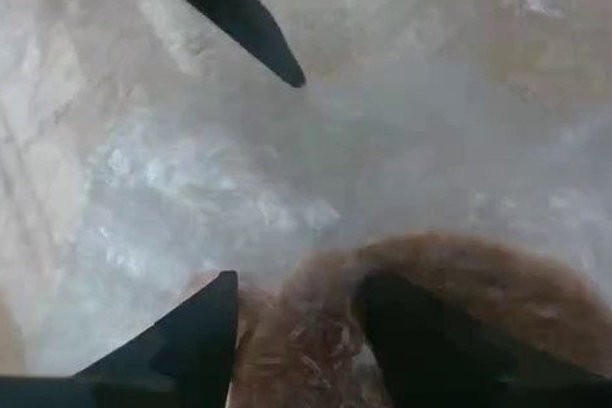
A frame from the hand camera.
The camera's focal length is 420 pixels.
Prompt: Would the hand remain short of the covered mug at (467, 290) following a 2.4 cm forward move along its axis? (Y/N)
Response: Y.

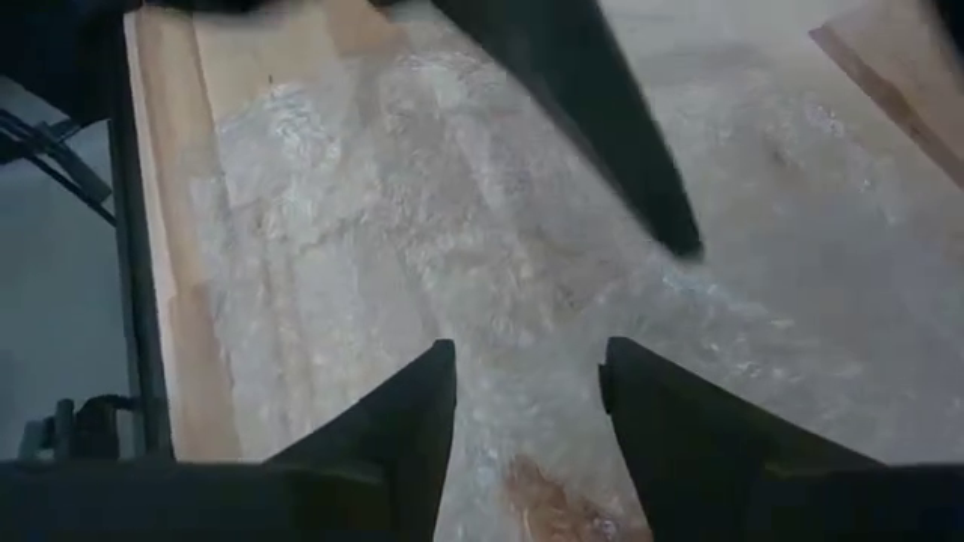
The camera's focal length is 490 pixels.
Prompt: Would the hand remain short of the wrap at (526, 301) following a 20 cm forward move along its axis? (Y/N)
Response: N.

